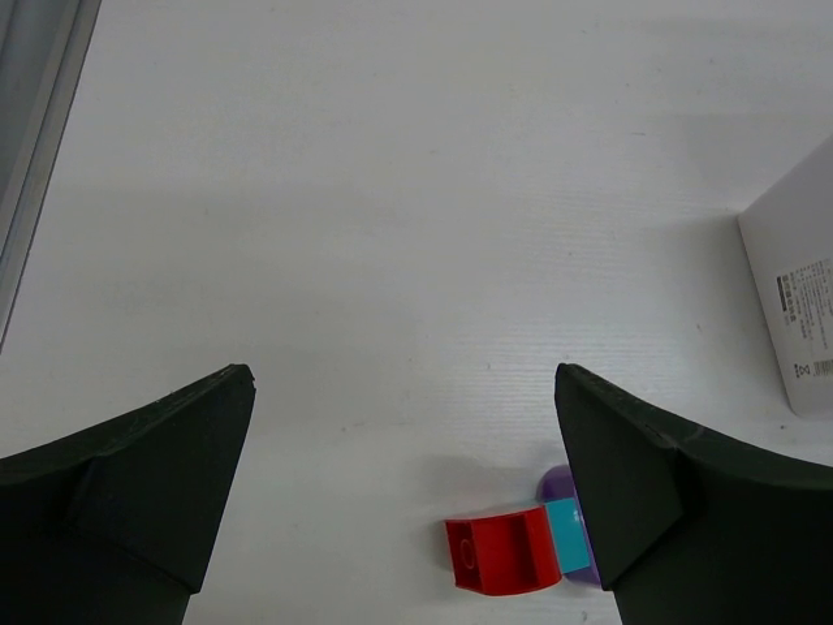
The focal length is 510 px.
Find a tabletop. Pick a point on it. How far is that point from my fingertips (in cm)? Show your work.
Where the fingertips would meet: pixel (400, 375), depth ≈ 14.9 cm
Tabletop: pixel (391, 195), depth ≈ 33.5 cm
Forward = object depth - fingertip depth = 33.5 - 14.9 = 18.6 cm
Right of the fingertips ≈ -1.3 cm
Down from the fingertips ≈ -9.8 cm
Distance = √(forward² + right² + down²) = √(18.6² + (-1.3)² + (-9.8)²) = 21.1 cm
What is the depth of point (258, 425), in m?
0.28
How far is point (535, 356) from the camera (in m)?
0.31
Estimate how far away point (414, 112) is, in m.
0.36
